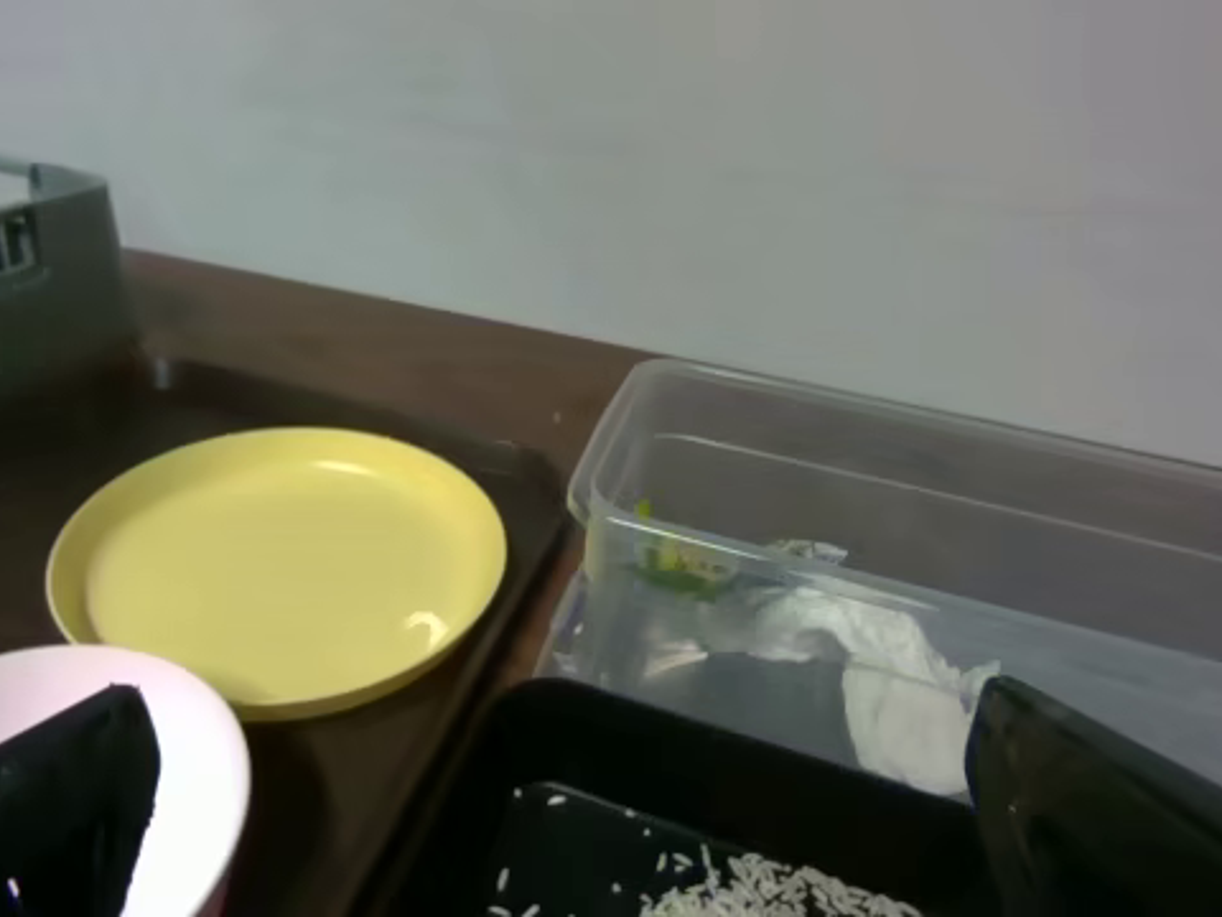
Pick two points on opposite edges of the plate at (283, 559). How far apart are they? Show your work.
Real size ≈ 18.1 cm
Edges: (49, 573), (502, 573)
Size in the image = 502 - 49 = 453 px
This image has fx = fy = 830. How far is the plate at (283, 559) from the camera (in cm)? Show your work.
Depth = focal length · real size / size in the image = 830 · 18.1 / 453 = 33.2 cm
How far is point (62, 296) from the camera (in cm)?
50.4
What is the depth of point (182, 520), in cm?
38.1
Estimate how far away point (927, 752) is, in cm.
26.4
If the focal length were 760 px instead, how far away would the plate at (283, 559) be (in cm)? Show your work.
Depth = focal length · real size / size in the image = 760 · 18.1 / 453 = 30.4 cm
